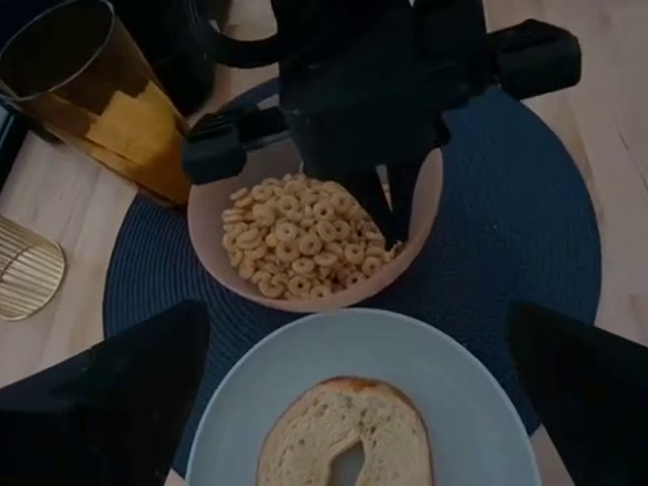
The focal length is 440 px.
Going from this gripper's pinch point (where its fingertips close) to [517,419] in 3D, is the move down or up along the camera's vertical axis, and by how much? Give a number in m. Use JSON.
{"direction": "down", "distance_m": 0.074}

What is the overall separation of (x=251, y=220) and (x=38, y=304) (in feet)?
0.713

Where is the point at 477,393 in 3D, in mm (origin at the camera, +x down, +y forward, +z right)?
(86, 247, 87)

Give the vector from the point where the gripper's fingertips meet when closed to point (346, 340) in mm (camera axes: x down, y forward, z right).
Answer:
(43, 172, 3)

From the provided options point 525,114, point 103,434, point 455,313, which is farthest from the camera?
point 525,114

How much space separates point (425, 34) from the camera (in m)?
0.139

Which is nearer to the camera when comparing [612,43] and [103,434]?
[103,434]

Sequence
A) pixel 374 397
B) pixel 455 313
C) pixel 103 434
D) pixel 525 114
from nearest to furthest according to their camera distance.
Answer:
pixel 103 434 → pixel 374 397 → pixel 455 313 → pixel 525 114

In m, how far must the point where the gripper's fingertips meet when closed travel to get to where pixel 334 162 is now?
0.082

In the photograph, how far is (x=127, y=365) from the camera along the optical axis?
7.0 cm

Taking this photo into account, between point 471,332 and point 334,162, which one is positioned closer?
point 334,162

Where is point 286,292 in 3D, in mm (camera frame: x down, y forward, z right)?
(34, 306, -26)

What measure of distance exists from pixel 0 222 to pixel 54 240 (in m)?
0.072

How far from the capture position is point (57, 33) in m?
0.297

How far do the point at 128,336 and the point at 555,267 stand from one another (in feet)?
0.908

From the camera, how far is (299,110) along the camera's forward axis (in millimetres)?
160

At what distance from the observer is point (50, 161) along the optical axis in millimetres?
481

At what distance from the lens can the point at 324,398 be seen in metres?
0.254

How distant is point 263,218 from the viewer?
310 mm

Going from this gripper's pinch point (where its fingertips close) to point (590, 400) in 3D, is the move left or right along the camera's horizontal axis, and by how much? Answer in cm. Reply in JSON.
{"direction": "right", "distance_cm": 3.8}

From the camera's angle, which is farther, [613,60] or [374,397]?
[613,60]

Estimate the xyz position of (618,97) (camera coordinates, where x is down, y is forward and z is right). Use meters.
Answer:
(-0.112, 0.331, 0.227)

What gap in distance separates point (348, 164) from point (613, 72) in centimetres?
29.8

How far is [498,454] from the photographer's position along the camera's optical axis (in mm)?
230

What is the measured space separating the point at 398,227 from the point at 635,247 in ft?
0.544

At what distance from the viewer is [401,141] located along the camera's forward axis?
0.161 meters

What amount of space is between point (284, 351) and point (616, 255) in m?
0.224
